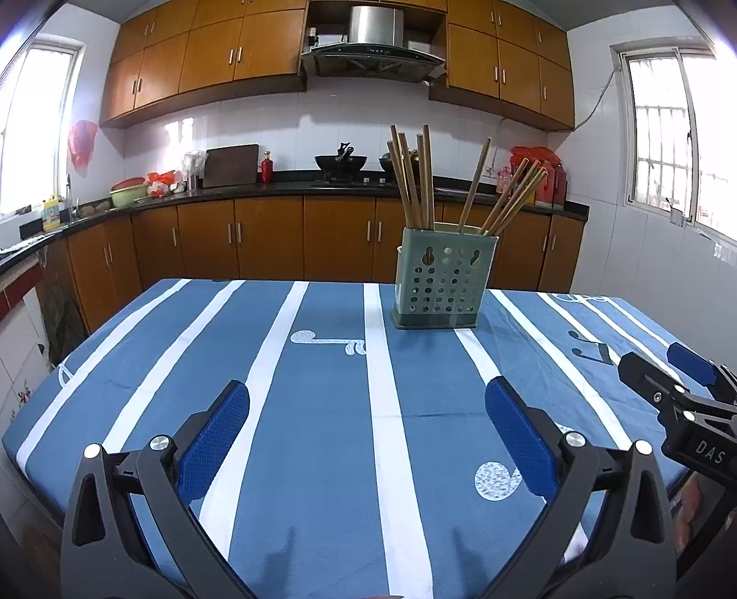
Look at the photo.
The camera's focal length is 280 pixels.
Let me know the depth of the surface at (156, 425).
A) 47.7 centimetres
B) 30.6 centimetres
C) 19.6 centimetres
Answer: C) 19.6 centimetres
how much behind the surface at (440, 483) is the surface at (459, 408)
A) 7.8 centimetres
B) 4.6 centimetres
Answer: A) 7.8 centimetres
Note to self: check how much farther the surface at (350, 193) is from the camera than the surface at (541, 406).
A) 114.0 centimetres
B) 209.7 centimetres
Answer: A) 114.0 centimetres
Does the surface at (284, 247) fall at a range of less than 110 centimetres from the camera?
A) Yes
B) No
Answer: B) No
